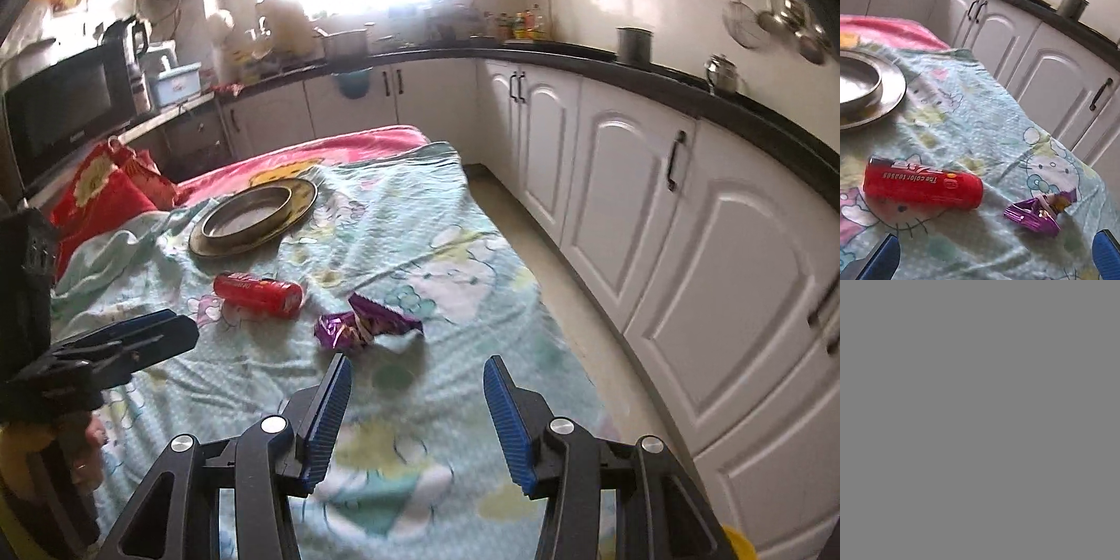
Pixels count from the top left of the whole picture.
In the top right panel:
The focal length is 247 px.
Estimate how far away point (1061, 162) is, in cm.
32.2
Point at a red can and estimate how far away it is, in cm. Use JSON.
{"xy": [923, 186], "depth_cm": 17.4}
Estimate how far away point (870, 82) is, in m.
0.25
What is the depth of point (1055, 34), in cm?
78.6
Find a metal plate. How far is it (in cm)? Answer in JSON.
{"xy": [898, 96], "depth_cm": 25.3}
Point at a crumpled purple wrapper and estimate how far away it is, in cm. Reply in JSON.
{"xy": [1040, 214], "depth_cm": 21.5}
